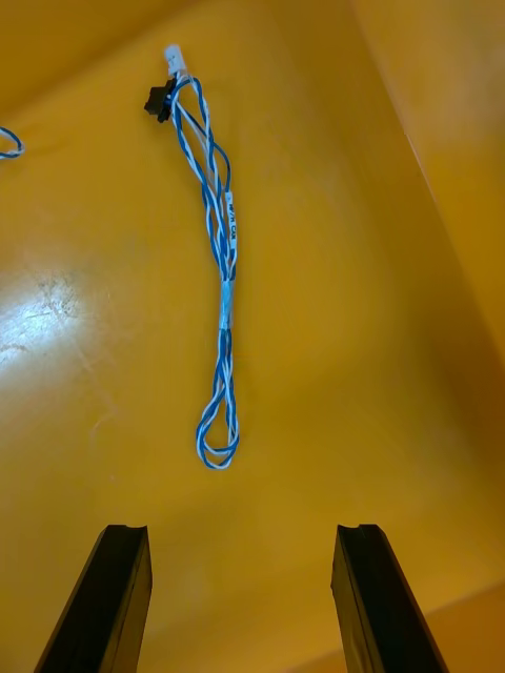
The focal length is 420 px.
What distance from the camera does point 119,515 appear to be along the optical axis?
0.591ft

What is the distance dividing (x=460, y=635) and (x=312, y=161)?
0.681 ft

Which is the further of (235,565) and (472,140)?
(235,565)

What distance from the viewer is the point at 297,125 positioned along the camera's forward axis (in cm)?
15.4

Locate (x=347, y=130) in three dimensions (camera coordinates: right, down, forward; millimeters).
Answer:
(39, -77, 154)

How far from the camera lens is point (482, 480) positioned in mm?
176

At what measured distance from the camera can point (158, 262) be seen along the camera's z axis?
0.531 ft

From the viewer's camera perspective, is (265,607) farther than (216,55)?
Yes

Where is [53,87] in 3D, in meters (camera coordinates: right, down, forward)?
(-0.071, -0.093, 0.153)

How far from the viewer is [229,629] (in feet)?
0.621

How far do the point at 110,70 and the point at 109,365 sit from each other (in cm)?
11.2

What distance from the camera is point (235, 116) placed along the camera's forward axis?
153 mm

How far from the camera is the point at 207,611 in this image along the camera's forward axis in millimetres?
188

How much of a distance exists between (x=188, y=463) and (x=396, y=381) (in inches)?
3.64

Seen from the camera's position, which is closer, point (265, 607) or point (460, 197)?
point (460, 197)

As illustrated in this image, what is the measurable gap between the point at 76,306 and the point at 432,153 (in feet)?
0.492

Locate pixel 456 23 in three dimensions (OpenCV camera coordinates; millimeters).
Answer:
(77, -113, 148)

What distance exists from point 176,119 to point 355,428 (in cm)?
13.9

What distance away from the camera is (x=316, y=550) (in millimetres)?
182

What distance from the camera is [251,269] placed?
0.162 meters

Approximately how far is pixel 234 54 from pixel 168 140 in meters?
0.039
